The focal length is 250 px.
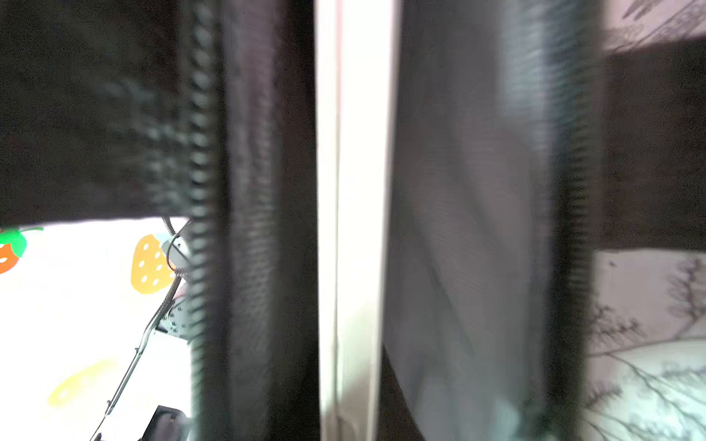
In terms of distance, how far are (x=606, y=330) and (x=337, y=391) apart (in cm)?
10.3

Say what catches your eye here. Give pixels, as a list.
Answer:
- white laptop [355,192]

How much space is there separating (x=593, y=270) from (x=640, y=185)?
0.032 m

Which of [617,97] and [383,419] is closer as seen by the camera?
[383,419]

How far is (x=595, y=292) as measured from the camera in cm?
9.5

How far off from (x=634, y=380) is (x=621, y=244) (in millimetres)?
44

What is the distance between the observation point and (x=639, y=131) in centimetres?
8.1

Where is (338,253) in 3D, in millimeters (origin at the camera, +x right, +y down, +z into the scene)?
(-2, 8, 62)

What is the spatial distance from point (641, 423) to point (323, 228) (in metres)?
0.127

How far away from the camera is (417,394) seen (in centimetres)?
16.2

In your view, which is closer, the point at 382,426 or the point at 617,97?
the point at 382,426

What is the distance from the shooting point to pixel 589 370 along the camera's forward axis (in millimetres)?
98

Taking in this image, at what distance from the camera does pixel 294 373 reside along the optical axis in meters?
0.077

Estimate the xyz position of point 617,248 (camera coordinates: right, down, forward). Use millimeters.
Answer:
(96, 11, 88)

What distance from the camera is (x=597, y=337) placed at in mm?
95

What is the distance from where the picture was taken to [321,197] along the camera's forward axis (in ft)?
0.205

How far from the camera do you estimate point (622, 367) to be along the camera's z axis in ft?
0.292
